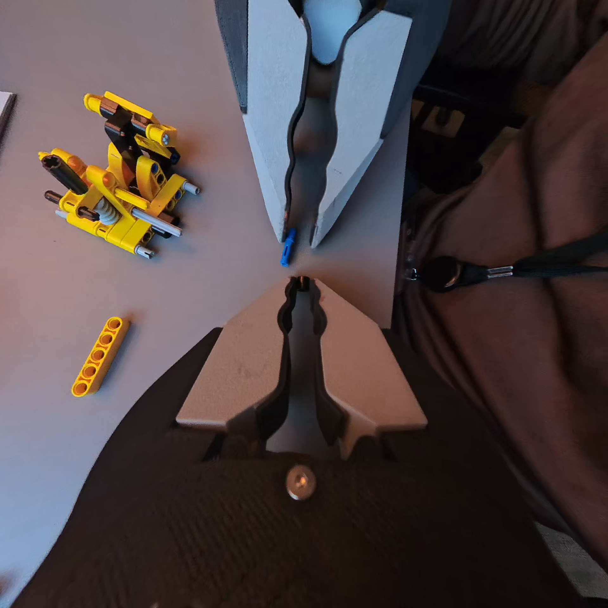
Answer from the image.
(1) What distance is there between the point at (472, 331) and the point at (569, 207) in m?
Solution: 0.104 m
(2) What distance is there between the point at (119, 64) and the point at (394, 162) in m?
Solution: 0.202 m
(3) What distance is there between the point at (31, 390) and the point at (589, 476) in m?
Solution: 0.300 m
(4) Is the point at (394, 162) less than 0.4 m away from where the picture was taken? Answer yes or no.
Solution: yes
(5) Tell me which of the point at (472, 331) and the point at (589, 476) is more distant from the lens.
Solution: the point at (472, 331)
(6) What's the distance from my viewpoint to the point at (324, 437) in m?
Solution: 0.133 m
